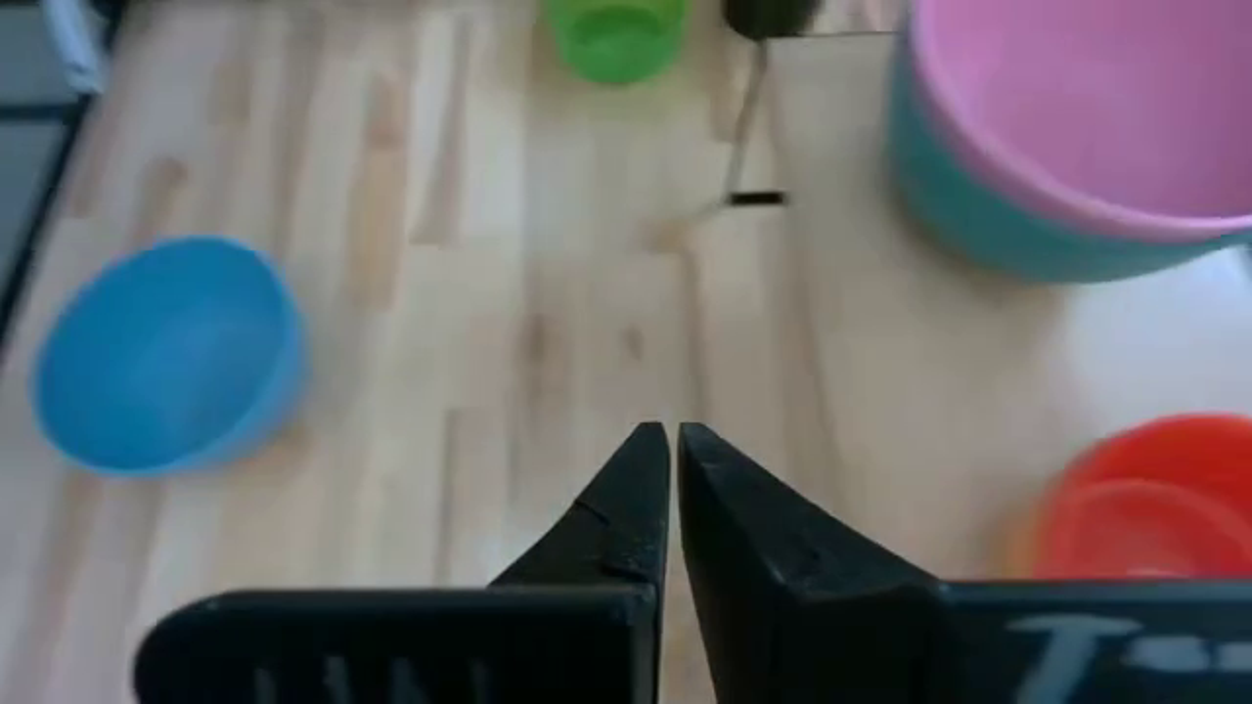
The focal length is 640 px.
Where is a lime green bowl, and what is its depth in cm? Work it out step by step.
Location: (619, 36)
Edge pixels: (556, 42), (679, 42)
Span in the image = 679 - 556 = 123 px
Actual span: about 9.9 cm
Distance = focal length * actual span / span in the image = 640 * 9.9 / 123 = 51.5 cm
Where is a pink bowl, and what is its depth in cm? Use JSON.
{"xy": [1084, 96], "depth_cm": 27.4}
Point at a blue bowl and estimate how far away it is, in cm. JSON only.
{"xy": [167, 382], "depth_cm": 42.4}
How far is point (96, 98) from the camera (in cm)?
54.3
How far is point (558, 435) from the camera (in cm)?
41.3
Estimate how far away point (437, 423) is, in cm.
41.9
